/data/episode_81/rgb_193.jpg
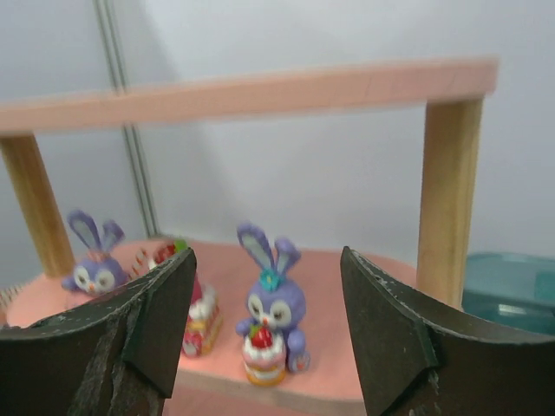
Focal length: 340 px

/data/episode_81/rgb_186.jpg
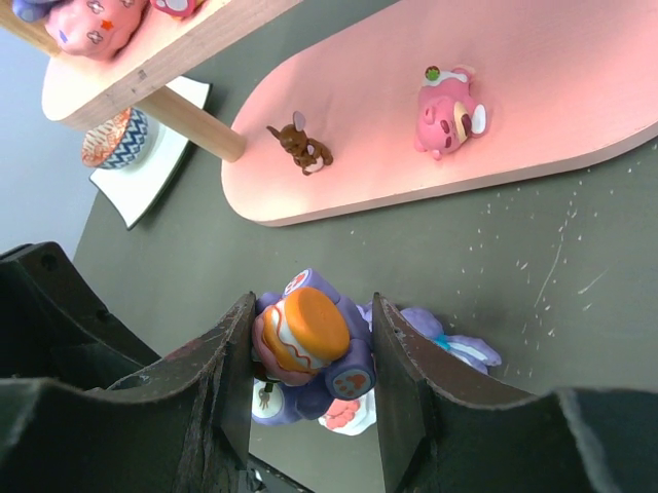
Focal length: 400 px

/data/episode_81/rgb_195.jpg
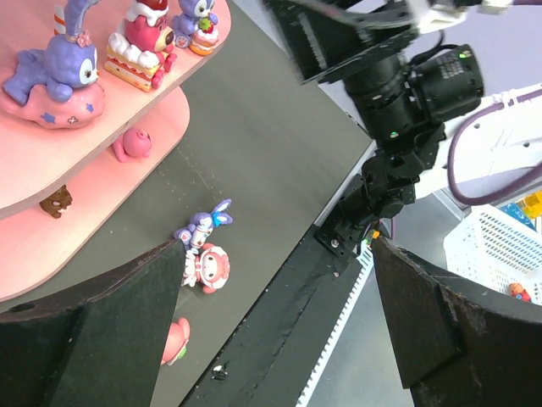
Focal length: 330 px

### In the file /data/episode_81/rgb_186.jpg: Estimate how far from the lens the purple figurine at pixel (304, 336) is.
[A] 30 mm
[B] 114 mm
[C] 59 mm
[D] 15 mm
B

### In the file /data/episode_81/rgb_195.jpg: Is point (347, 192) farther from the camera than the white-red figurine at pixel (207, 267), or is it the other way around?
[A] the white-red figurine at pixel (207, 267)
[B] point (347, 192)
B

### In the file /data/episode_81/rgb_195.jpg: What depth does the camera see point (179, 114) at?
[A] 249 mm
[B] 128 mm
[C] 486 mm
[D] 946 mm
C

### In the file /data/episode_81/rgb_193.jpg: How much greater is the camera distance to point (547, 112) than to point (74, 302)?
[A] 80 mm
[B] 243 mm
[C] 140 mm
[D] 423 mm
B

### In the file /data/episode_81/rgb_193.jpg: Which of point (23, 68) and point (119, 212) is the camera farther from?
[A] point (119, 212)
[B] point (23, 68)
A

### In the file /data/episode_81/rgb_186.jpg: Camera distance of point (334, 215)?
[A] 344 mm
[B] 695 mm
A

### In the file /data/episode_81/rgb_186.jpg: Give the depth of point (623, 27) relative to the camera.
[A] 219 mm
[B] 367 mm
A

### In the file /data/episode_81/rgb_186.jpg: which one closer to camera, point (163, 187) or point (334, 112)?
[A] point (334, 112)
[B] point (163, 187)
A

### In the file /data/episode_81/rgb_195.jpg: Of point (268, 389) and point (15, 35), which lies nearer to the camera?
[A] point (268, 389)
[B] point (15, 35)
B

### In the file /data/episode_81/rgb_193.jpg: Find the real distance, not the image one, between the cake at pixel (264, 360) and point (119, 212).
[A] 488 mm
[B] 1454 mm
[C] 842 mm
C

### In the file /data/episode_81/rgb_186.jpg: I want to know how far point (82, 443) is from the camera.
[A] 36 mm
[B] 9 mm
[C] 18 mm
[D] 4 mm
A

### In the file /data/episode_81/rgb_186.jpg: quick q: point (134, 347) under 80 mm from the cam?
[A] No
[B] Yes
A

